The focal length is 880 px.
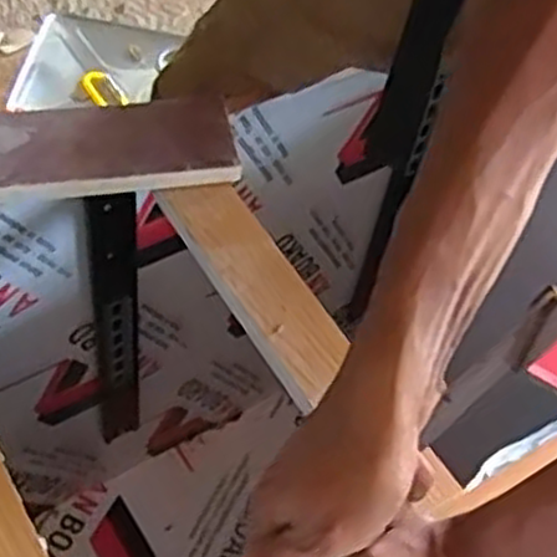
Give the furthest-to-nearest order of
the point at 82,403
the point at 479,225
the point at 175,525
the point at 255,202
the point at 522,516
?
1. the point at 175,525
2. the point at 82,403
3. the point at 255,202
4. the point at 522,516
5. the point at 479,225

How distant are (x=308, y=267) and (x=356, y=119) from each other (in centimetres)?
21.8

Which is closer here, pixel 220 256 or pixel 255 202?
pixel 220 256

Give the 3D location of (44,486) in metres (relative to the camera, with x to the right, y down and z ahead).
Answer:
(-0.285, 0.253, 1.067)

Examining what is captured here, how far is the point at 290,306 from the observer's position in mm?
606

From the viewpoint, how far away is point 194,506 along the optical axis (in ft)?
3.713

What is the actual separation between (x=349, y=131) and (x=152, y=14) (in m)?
1.032

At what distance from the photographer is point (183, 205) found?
65.8 centimetres

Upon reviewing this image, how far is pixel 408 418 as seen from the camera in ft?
1.204

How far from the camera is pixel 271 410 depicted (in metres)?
1.211

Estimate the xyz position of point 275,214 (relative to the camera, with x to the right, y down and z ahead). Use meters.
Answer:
(-0.003, -0.064, 0.889)

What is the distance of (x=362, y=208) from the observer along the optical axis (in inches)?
38.51

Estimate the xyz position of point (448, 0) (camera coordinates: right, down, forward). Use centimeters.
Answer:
(10.8, -17.6, 56.3)

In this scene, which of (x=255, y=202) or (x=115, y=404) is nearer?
(x=255, y=202)

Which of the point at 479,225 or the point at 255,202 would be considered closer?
the point at 479,225

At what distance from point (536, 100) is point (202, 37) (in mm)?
434

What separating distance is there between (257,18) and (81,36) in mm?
619

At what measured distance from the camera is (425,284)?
36.0cm

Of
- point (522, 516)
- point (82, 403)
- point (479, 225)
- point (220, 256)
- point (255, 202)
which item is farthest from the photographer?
point (82, 403)

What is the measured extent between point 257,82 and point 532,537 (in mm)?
422

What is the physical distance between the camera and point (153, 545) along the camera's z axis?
3.605ft

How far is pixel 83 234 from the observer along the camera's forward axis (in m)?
0.733

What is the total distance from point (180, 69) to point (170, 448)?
0.581m
